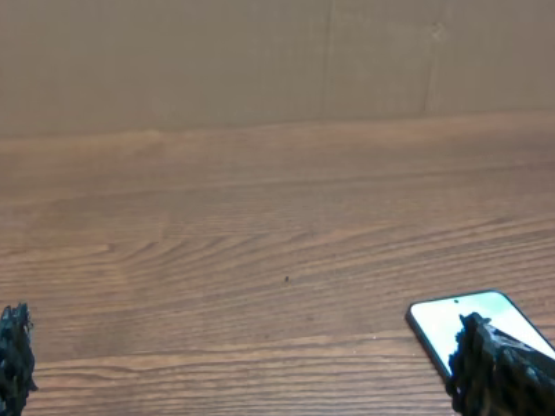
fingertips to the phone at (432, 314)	255mm
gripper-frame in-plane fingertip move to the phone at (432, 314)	right: 128mm; down: 145mm
